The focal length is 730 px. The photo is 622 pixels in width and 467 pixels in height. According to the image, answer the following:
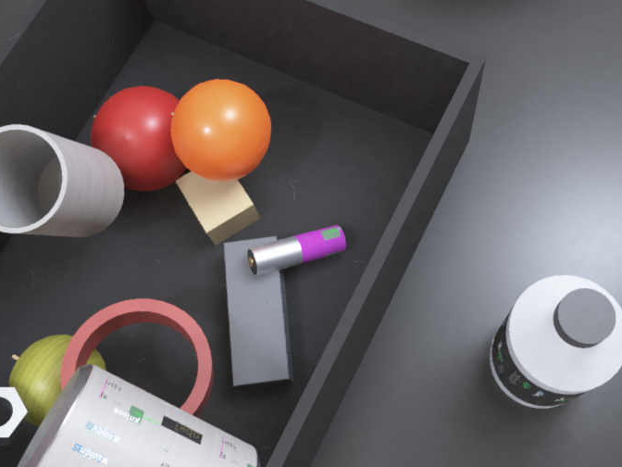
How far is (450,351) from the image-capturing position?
0.521 metres

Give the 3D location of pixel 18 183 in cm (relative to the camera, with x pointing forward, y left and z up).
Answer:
(50.5, 19.8, 3.4)

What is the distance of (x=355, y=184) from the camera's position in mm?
568

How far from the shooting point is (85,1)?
549 mm

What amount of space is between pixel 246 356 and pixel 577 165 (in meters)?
0.290

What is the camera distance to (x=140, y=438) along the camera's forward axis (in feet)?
1.198

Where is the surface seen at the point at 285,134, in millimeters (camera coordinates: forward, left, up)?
(589, 20, 80)

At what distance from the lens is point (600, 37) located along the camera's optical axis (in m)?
0.589

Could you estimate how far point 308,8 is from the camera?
1.631 feet

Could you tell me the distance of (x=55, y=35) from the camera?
535 millimetres

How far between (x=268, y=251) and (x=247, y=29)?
7.11 inches

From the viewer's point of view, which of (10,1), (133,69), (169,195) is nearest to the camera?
(169,195)

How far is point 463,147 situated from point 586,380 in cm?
21.5

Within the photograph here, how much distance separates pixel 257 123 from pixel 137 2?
0.194m

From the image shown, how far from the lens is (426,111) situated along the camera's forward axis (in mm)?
546

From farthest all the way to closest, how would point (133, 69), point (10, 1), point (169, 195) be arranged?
point (10, 1) > point (133, 69) > point (169, 195)

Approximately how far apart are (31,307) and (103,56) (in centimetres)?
20.6

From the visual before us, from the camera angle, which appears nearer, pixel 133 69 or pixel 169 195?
pixel 169 195

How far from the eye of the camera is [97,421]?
1.177ft

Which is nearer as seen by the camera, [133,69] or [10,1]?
[133,69]

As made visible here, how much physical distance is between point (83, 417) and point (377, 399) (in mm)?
225

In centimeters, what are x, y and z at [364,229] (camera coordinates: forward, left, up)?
(55.5, -4.1, 0.3)
